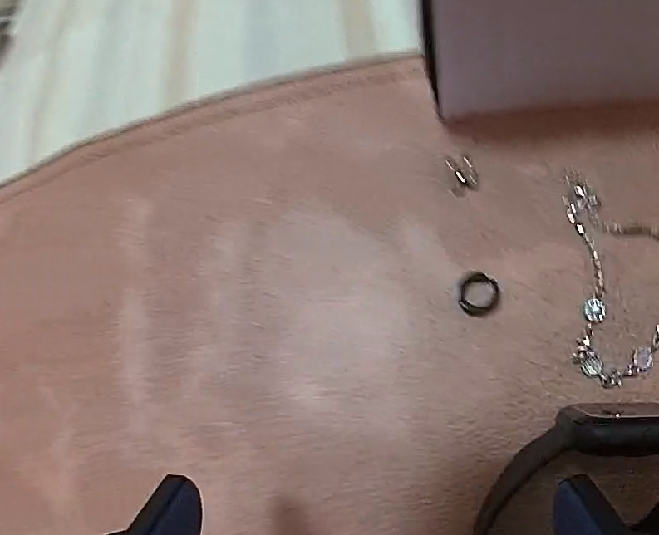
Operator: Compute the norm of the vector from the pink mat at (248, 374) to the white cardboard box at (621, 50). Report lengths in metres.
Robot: 0.164m
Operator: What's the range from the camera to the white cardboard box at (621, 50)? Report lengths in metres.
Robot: 0.134m
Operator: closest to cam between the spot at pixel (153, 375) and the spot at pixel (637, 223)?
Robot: the spot at pixel (637, 223)
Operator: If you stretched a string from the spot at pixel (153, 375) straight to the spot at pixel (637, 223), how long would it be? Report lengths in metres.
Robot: 0.179m
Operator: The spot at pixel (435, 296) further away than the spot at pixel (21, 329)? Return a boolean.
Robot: false
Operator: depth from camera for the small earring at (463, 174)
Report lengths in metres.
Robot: 0.169m
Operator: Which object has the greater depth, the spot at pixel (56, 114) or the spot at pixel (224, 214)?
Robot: the spot at pixel (56, 114)
